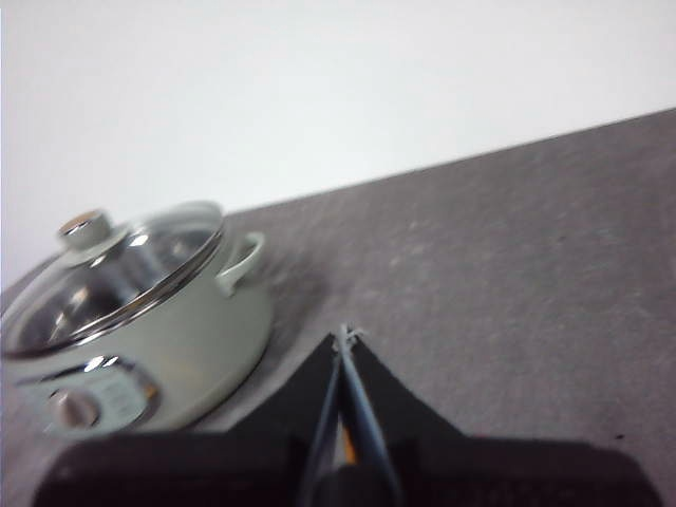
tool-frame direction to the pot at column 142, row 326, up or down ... Down
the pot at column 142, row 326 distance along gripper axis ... 8 inches
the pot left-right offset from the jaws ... Left 6 inches
